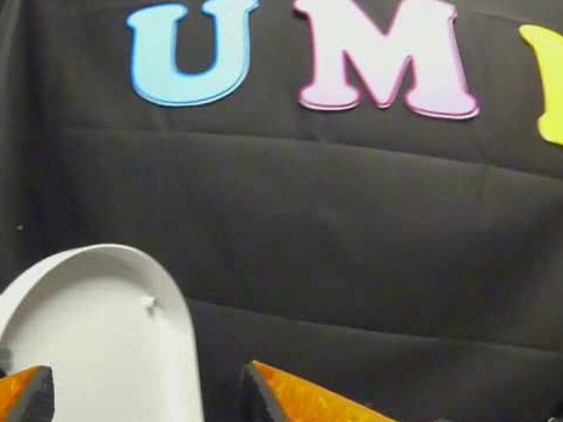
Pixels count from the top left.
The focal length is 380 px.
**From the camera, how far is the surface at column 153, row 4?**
854 millimetres

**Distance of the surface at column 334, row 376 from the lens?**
689 millimetres

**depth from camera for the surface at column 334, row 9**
750 millimetres

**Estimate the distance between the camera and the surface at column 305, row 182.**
740 millimetres

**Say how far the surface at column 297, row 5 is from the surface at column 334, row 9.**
88 millimetres

